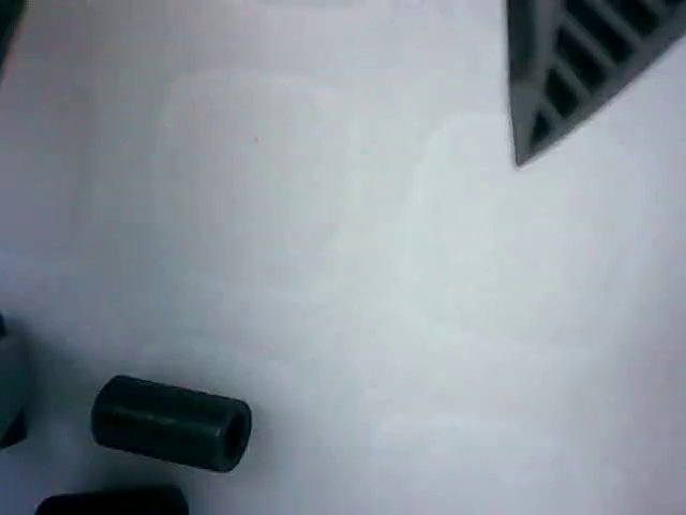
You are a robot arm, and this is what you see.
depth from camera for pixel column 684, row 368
11.2 in
